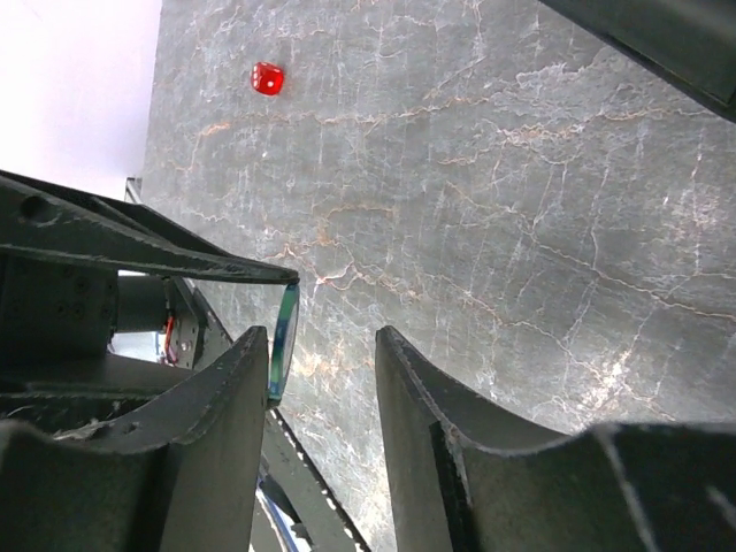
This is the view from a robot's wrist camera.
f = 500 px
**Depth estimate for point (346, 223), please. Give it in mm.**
It's about 290 mm away.

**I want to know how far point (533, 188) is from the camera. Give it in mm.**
About 195 mm from the camera.

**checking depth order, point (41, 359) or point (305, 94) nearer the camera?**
It looks like point (41, 359) is nearer.

